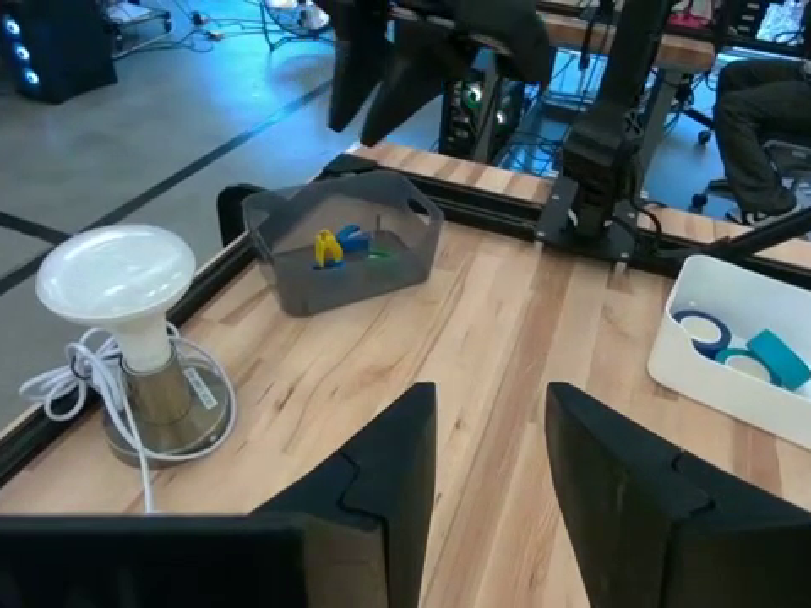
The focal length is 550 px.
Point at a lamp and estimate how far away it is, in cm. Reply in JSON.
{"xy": [115, 272], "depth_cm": 35.0}
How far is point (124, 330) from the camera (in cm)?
35.3
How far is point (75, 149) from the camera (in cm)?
255.2
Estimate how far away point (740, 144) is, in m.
2.035
